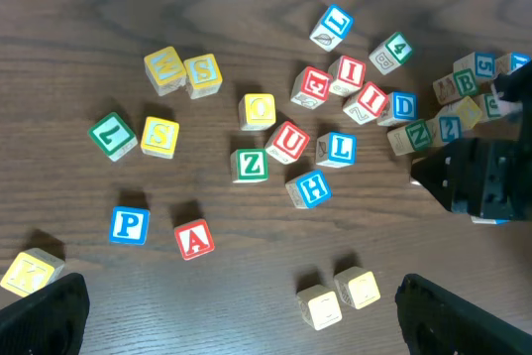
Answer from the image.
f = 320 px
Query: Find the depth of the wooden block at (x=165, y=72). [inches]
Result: 11.7 inches
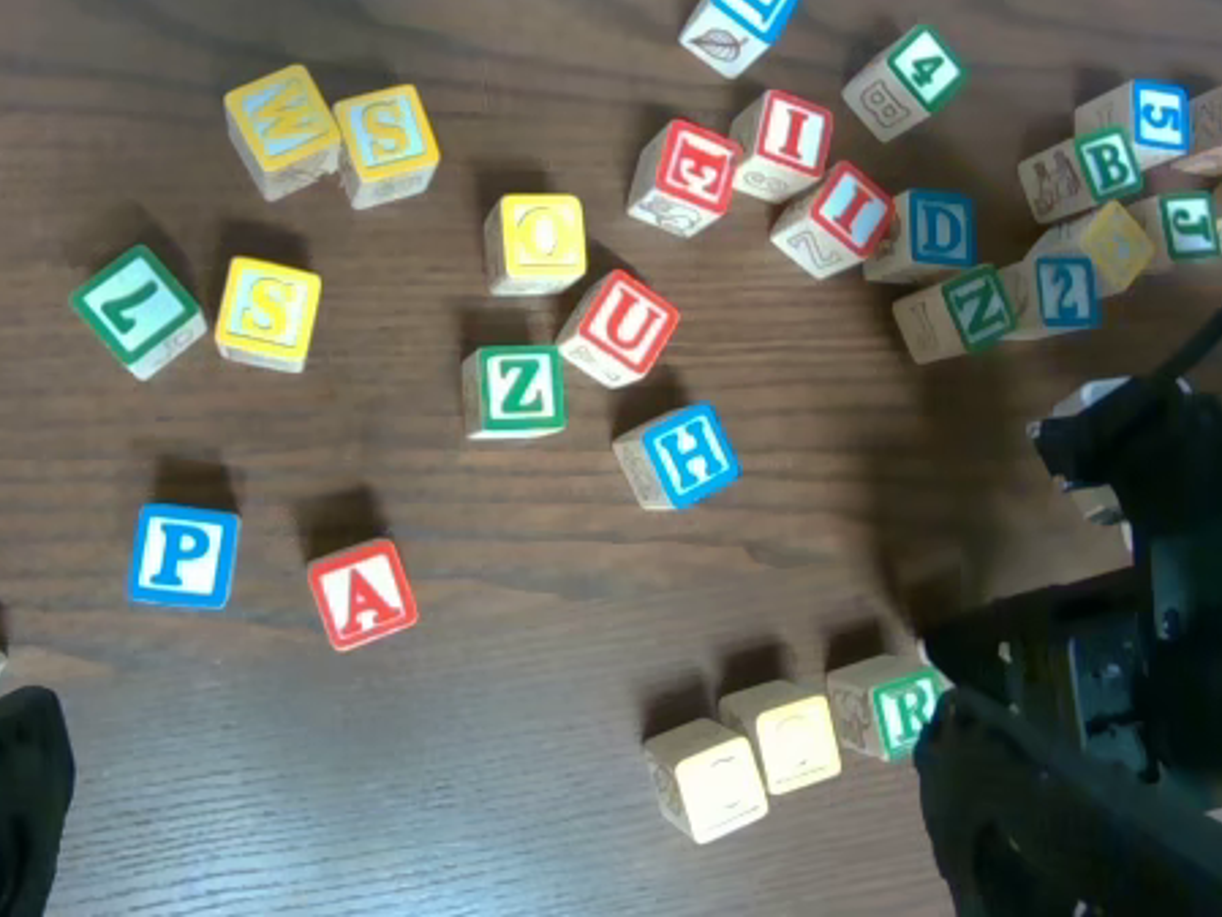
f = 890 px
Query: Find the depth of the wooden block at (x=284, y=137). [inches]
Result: 11.7 inches
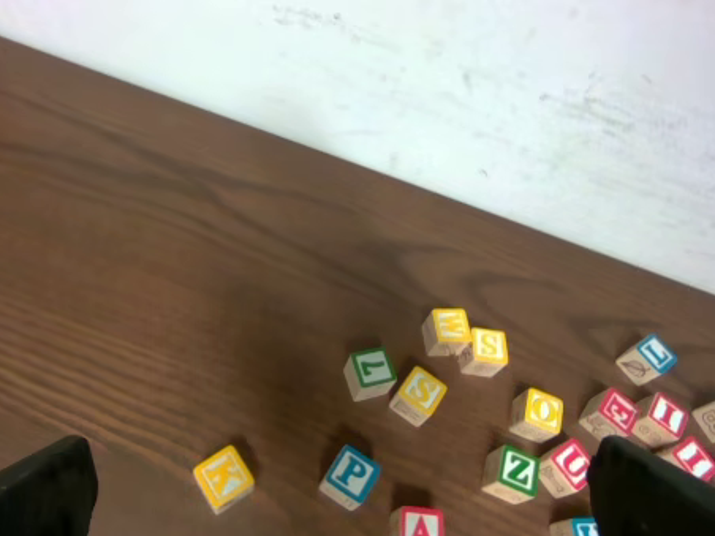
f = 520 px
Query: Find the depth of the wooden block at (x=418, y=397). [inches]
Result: 15.5 inches
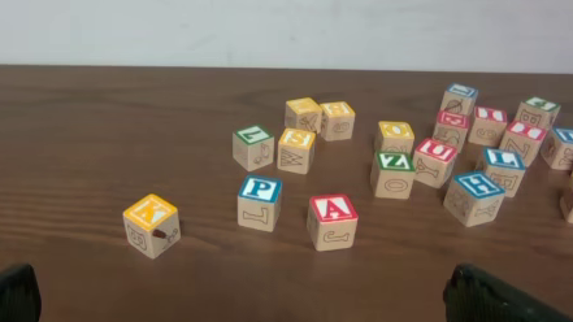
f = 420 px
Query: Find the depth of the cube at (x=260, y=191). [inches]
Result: 13.1 inches
